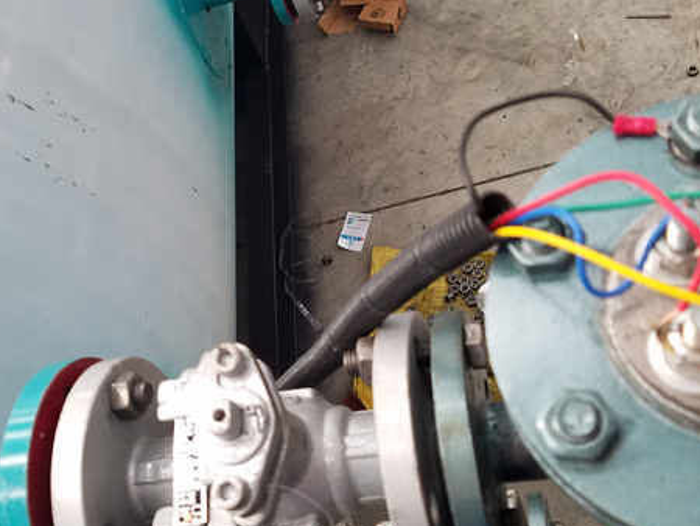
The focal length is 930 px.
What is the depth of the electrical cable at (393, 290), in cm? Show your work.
Opposite edges: (278, 384), (508, 198)
Real size: about 10.7 cm
Size in the image = sqrt((508 - 278)^2 + (384 - 198)^2) = 296 px
Distance = focal length * real size / size in the image = 930 * 10.7 / 296 = 33.6 cm
